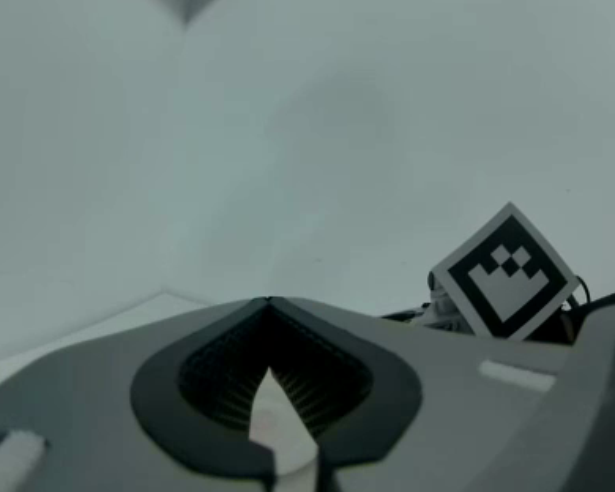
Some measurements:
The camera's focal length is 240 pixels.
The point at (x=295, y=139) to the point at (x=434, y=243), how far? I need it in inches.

15.0 in

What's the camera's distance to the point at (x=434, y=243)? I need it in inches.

19.7 in

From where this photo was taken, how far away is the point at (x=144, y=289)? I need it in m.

0.555 m

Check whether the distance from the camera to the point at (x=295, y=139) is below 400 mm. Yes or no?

No

